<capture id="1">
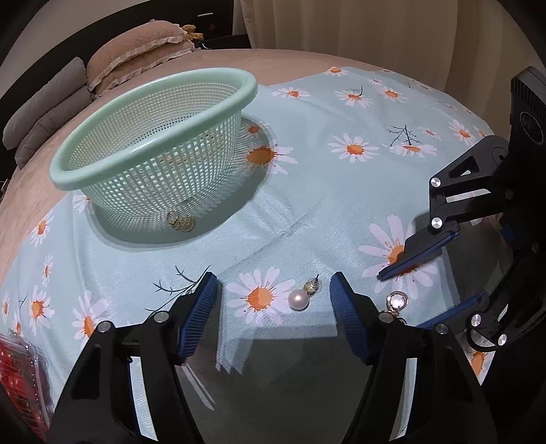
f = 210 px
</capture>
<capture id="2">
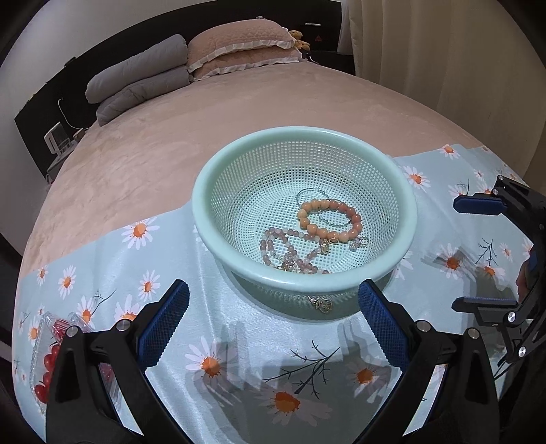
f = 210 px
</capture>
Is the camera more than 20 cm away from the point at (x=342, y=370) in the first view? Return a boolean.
False
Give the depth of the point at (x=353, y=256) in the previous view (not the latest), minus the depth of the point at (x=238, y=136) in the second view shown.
-26.0 cm.
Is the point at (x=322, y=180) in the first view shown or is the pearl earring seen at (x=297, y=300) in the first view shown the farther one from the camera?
The point at (x=322, y=180) in the first view shown.
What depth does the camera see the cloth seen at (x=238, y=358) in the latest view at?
~15.5 cm.
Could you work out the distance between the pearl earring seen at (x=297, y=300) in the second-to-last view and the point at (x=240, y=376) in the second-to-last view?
~5.5 cm.
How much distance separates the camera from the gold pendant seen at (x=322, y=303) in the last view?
~18.3 cm.
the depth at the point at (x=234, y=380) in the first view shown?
~8.8 cm.
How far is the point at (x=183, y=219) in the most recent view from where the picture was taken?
~24.9 cm.
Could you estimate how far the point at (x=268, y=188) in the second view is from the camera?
~27.8 cm.
